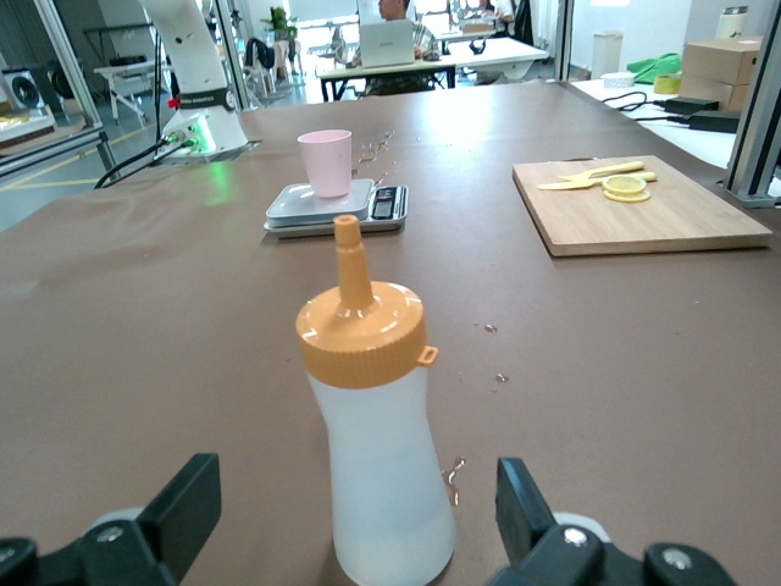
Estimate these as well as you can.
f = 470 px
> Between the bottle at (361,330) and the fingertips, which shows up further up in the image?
the bottle at (361,330)
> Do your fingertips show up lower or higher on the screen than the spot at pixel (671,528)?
higher
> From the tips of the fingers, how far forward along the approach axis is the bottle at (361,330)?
21mm
